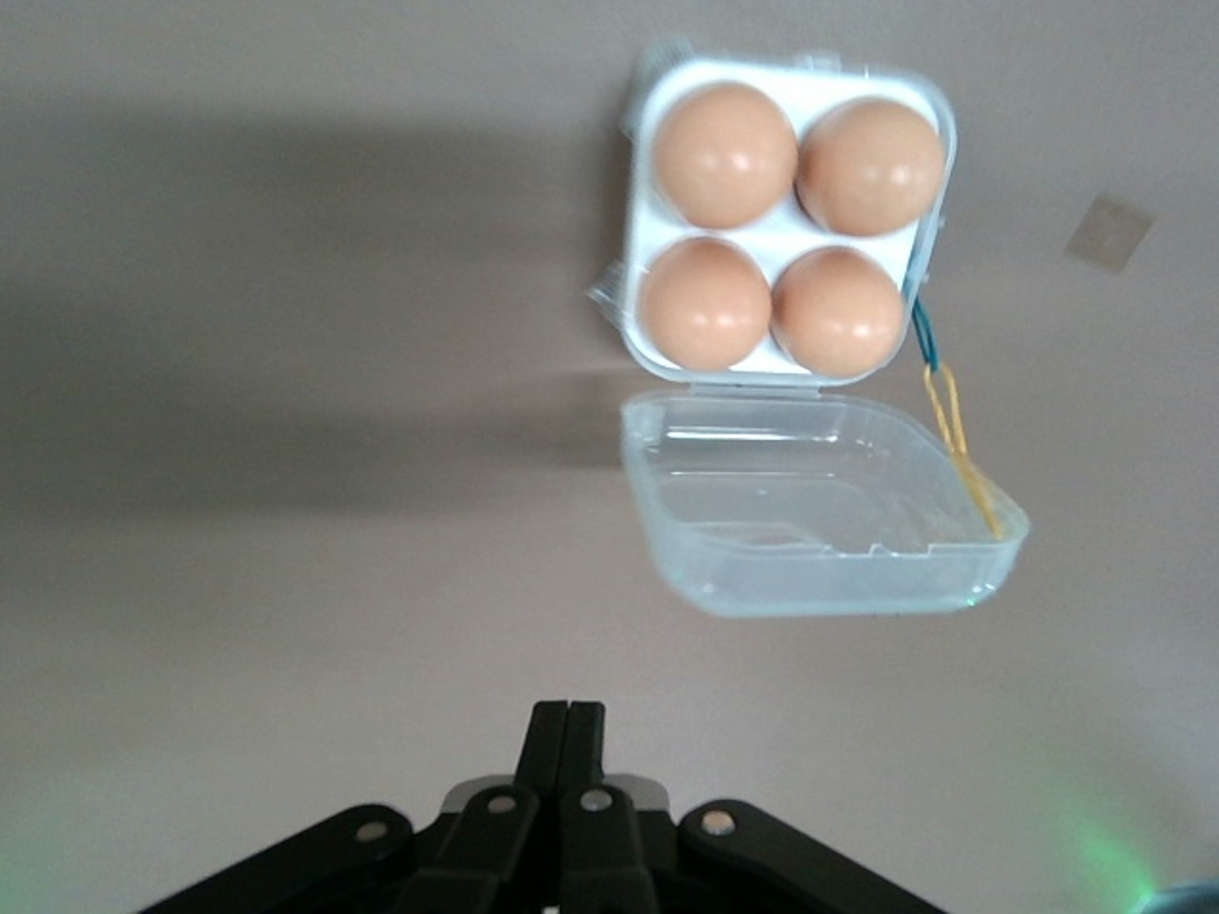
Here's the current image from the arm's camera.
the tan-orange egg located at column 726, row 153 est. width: 1.7in
